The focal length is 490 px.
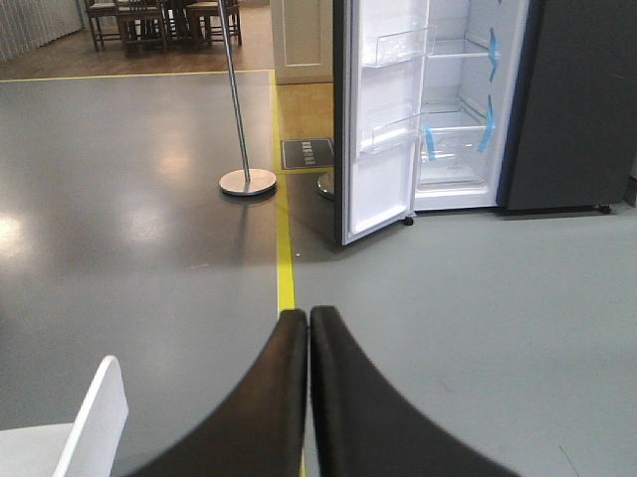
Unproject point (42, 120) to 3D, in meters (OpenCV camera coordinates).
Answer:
(-1.849, -0.690, 3.479)

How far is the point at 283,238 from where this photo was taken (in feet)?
6.282

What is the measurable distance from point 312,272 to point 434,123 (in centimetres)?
95.2

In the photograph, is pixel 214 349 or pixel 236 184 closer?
pixel 214 349

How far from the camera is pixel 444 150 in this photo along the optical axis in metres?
1.946

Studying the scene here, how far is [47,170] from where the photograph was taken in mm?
2658

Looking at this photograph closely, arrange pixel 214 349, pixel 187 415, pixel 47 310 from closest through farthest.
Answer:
1. pixel 187 415
2. pixel 214 349
3. pixel 47 310

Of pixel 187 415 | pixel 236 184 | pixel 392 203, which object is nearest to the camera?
pixel 187 415

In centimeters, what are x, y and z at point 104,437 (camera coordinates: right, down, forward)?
(-18.7, 20.4, 46.0)

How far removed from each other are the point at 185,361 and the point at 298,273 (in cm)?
49.6

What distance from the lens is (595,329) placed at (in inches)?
55.12

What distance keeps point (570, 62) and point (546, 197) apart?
20.49 inches

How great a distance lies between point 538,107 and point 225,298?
4.209 ft

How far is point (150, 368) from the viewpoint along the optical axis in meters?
1.343

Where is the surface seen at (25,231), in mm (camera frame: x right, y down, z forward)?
(-1168, 52, 2067)

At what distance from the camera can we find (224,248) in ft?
6.102

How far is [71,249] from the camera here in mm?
1916

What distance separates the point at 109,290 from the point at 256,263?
1.634ft

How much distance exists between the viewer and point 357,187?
5.492ft

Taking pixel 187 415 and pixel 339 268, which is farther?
pixel 339 268

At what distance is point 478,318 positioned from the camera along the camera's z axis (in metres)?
1.456

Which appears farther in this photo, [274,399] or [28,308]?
[28,308]

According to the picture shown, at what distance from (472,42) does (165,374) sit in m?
1.743
